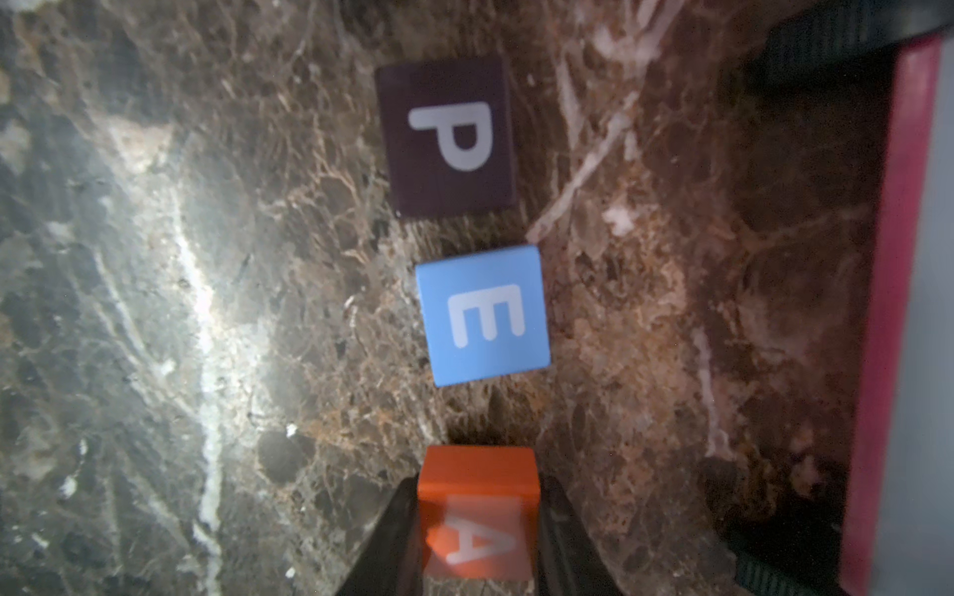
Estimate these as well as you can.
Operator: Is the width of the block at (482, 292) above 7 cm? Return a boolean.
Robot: false
